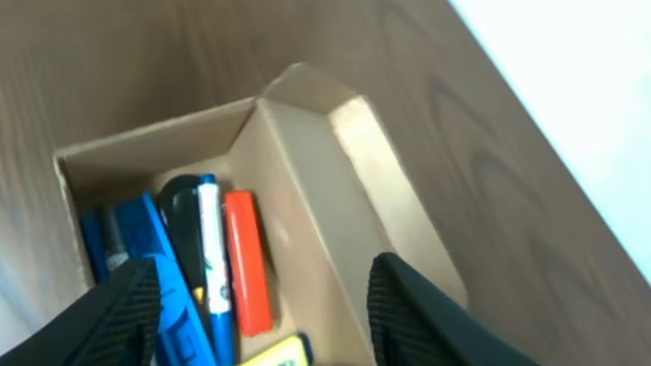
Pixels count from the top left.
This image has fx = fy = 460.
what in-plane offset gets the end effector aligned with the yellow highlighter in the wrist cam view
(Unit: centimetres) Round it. right 1 centimetre, down 22 centimetres
